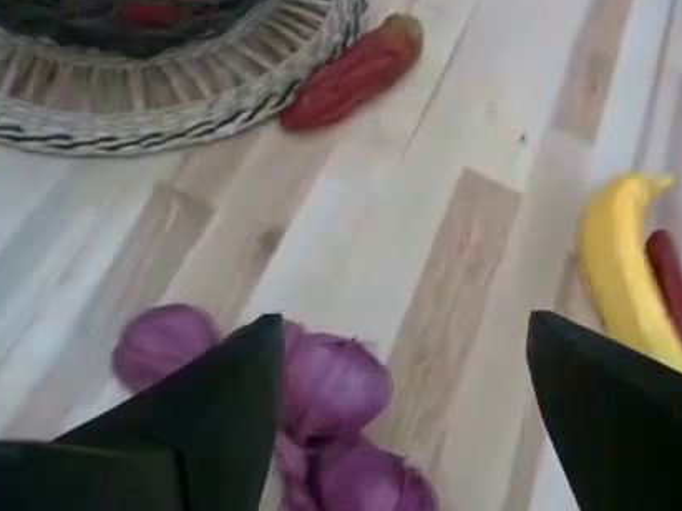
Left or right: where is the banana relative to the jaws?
right
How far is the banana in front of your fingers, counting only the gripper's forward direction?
roughly 20.9 cm
